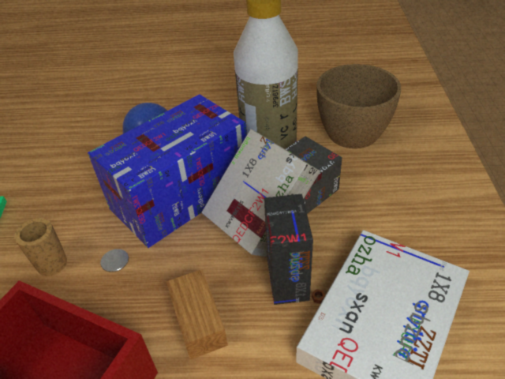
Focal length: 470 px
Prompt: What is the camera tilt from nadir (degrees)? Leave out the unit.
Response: 46

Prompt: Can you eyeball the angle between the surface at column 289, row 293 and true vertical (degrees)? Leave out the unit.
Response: 0

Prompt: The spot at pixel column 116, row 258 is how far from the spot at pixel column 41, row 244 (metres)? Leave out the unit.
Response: 0.064

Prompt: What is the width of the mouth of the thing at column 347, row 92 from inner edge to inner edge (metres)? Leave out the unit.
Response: 0.079

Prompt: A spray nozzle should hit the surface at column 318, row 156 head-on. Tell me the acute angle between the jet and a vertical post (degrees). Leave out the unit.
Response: 0

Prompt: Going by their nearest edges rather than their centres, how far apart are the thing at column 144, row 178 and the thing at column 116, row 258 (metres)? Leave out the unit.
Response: 0.017

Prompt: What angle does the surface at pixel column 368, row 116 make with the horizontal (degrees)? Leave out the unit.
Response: 87

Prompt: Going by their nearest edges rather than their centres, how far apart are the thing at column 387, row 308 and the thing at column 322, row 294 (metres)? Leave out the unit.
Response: 0.004

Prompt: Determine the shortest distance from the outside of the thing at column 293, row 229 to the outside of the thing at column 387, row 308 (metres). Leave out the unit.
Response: 0.014

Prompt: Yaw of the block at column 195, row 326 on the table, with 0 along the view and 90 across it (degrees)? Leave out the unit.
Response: 18

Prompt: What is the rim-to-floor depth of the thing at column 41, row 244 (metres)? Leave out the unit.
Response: 0.038

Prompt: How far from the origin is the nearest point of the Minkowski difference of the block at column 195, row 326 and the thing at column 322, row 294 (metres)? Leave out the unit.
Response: 0.076

